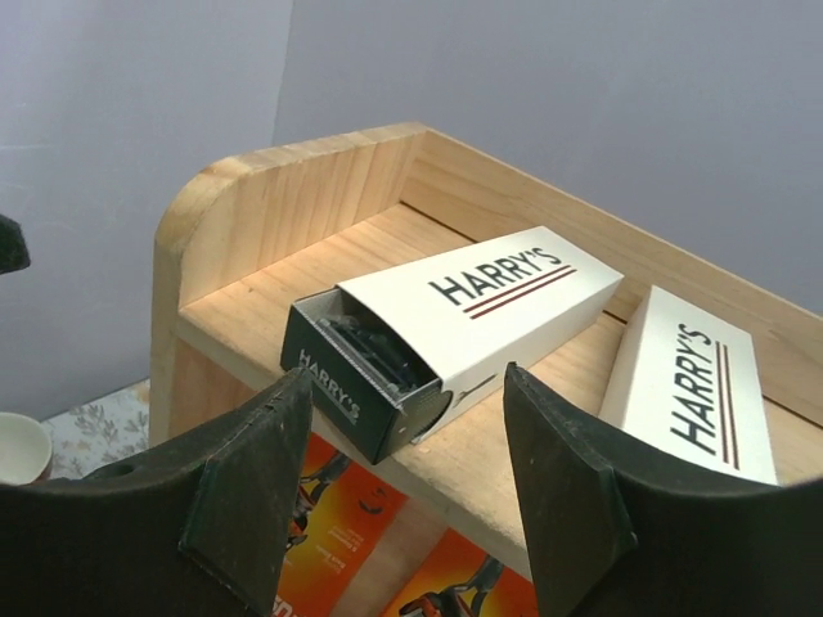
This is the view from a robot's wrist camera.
In the gripper's forward direction, the gap from the tips to the orange pack seen at (343, 508) measures 45 mm.
The gripper's remaining advance to be level with the box seen at (404, 346) is 24 mm.
To reach the orange pack seen at (343, 508), the hand has to go left.
